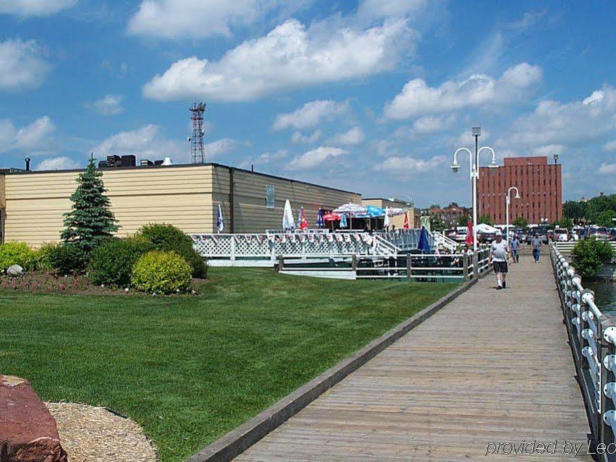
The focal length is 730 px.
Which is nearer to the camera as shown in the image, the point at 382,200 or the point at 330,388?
the point at 330,388

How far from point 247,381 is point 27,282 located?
462 inches

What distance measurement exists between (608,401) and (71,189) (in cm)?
3604

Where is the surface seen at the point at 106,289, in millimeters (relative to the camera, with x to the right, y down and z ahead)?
(-4917, 1437, 18028)

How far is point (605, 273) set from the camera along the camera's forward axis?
5204 centimetres

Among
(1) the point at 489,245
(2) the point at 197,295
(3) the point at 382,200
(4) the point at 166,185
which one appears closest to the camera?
(2) the point at 197,295

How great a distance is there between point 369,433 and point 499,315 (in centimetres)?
1086

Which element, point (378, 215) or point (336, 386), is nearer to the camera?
point (336, 386)

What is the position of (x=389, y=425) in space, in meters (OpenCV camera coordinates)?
(0.82, 1.95, 7.36)

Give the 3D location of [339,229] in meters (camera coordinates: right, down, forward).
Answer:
(2.06, -0.09, 47.37)

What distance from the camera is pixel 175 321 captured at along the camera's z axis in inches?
530

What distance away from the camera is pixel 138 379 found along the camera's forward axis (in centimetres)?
854

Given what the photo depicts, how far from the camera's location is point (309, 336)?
12.4 m

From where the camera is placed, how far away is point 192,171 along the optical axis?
3566 centimetres

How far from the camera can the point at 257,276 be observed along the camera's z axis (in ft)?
80.7

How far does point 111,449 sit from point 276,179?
122 ft

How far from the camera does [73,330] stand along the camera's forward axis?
1194cm

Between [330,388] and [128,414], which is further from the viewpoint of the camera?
[330,388]

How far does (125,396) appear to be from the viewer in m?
7.69

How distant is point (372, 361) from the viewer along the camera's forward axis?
36.0 ft

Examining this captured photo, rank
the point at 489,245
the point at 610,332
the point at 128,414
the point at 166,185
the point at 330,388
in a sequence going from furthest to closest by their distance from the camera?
the point at 489,245, the point at 166,185, the point at 330,388, the point at 128,414, the point at 610,332

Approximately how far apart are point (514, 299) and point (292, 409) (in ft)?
49.2

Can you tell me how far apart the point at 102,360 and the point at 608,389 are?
637 cm
